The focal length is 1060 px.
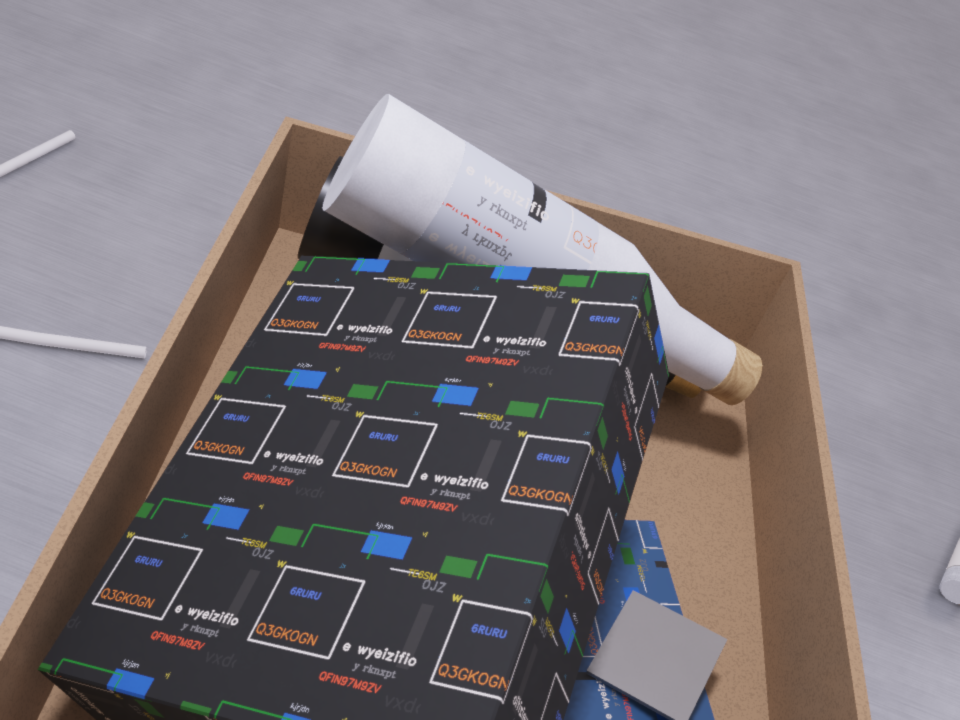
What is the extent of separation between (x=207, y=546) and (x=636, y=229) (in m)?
0.32

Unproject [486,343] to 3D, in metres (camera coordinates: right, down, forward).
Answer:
(0.002, -0.006, 0.398)

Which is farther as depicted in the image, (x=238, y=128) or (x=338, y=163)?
(x=238, y=128)

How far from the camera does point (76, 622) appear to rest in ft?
1.17

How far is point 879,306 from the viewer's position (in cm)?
72.5

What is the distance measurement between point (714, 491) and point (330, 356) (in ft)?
0.79

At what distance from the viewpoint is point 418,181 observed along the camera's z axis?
0.46 metres

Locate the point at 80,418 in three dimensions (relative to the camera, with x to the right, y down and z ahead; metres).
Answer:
(-0.187, 0.027, 0.495)

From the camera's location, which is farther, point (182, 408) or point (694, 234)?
point (694, 234)

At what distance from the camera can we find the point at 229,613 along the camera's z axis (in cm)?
34.3

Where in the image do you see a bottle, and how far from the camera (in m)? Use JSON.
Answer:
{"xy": [504, 224], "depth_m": 0.472}

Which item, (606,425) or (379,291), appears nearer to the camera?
(606,425)

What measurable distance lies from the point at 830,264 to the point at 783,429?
0.25 metres

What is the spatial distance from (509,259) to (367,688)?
22.3 centimetres

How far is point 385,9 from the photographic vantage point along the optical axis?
87.0 centimetres

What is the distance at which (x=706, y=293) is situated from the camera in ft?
2.02

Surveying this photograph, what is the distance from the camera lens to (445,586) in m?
0.33

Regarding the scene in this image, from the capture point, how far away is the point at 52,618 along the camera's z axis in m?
0.37
